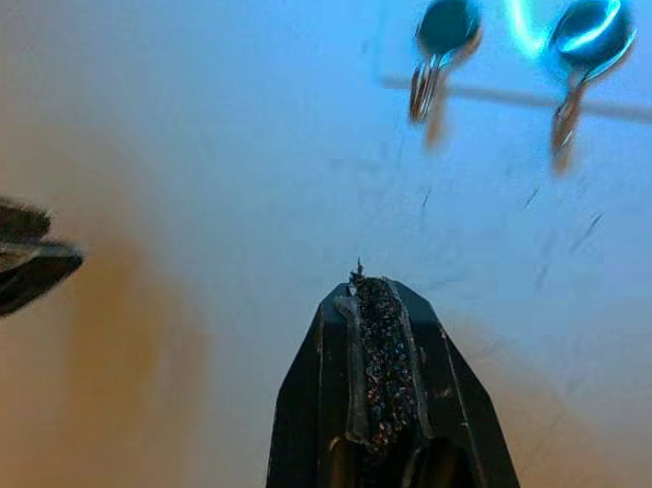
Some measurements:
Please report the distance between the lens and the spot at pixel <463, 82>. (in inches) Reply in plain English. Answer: Close to 5.7 in.
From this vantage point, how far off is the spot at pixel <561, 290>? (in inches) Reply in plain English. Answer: The spot at pixel <561, 290> sits about 5.1 in away.
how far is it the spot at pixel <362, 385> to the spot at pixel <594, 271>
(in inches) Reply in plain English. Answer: 3.5 in
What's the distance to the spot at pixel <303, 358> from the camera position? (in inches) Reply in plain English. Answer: The spot at pixel <303, 358> sits about 3.1 in away.
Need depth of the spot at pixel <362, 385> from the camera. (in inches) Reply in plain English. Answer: I'd estimate 2.9 in.
